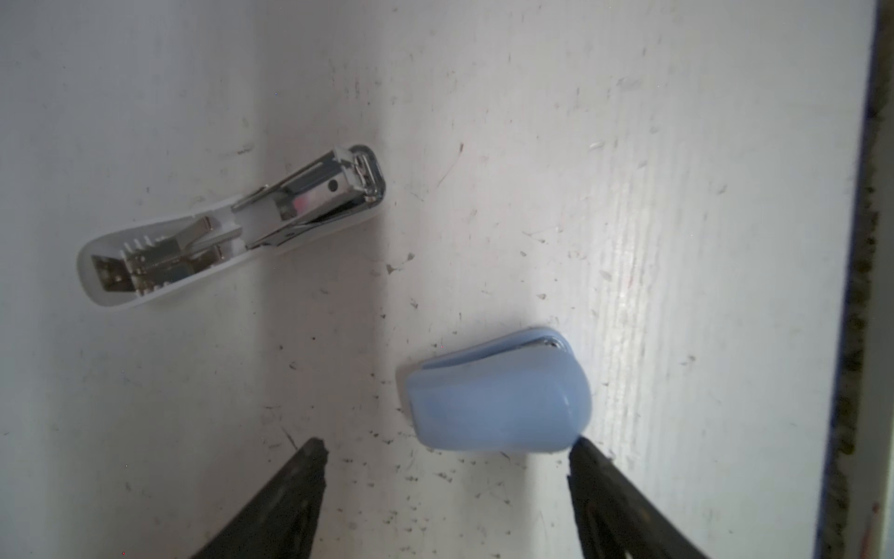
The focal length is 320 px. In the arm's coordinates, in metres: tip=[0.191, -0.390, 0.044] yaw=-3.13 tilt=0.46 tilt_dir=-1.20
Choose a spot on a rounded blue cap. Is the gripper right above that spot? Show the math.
Rounded blue cap: pixel (497, 392)
Spot straight below the gripper: (446, 439)
Offset right in the image: about 0.016 m
Offset up in the image: about 0.017 m
Image right, in the arm's axes = (cos(yaw), sin(yaw)) = (cos(-3.13), sin(-3.13)) = (-1.000, -0.012)
Image up, in the arm's axes = (-sin(yaw), cos(yaw)) = (0.012, -1.000)
Move = offset right * image right + offset up * image up = 0.016 * (-1.000, -0.012) + 0.017 * (0.012, -1.000) = (-0.016, -0.017) m
New position = tip + move = (0.191, -0.390) + (-0.016, -0.017) = (0.175, -0.407) m
Length of the move = sqrt((-0.016)^2 + (-0.017)^2) = 0.023 m
Lined up (within 0.02 m)? 0.023 >= 0.02, so no
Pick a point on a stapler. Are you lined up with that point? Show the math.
Stapler: pixel (232, 227)
Spot straight below the gripper: (446, 439)
Offset right in the image: about -0.084 m
Offset up in the image: about 0.067 m
Image right, in the arm's axes = (cos(yaw), sin(yaw)) = (cos(-3.13), sin(-3.13)) = (-1.000, -0.012)
Image up, in the arm's axes = (-sin(yaw), cos(yaw)) = (0.012, -1.000)
Move = offset right * image right + offset up * image up = -0.084 * (-1.000, -0.012) + 0.067 * (0.012, -1.000) = (0.085, -0.066) m
New position = tip + move = (0.191, -0.390) + (0.085, -0.066) = (0.276, -0.456) m
Length of the move = sqrt(0.085^2 + (-0.066)^2) = 0.108 m
Lined up (within 0.02 m)? 0.108 >= 0.02, so no
